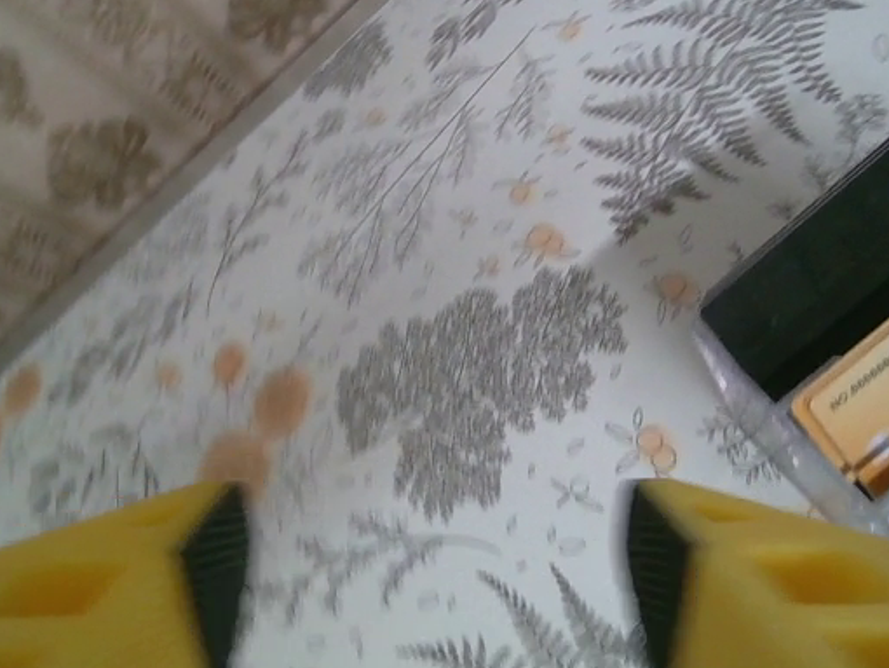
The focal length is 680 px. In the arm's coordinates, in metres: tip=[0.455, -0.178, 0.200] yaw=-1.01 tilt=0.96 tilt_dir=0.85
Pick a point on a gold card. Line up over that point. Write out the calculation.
Gold card: at (867, 408)
Going straight down, the gripper lands at: (620, 557)
Error right in the image ≈ 0.079 m
Error up in the image ≈ 0.034 m
Image right, in the arm's axes = (cos(yaw), sin(yaw)) = (cos(-1.01), sin(-1.01)) = (0.532, -0.847)
Image up, in the arm's axes = (-sin(yaw), cos(yaw)) = (0.847, 0.532)
Move = error right * image right + error up * image up = 0.079 * (0.532, -0.847) + 0.034 * (0.847, 0.532) = (0.071, -0.049) m
Goal = tip + move = (0.455, -0.178) + (0.071, -0.049) = (0.526, -0.227) m
Distance to move = sqrt(0.071^2 + (-0.049)^2) = 0.086 m
Lined up to begin with (within 0.02 m)? 0.086 >= 0.02, so no
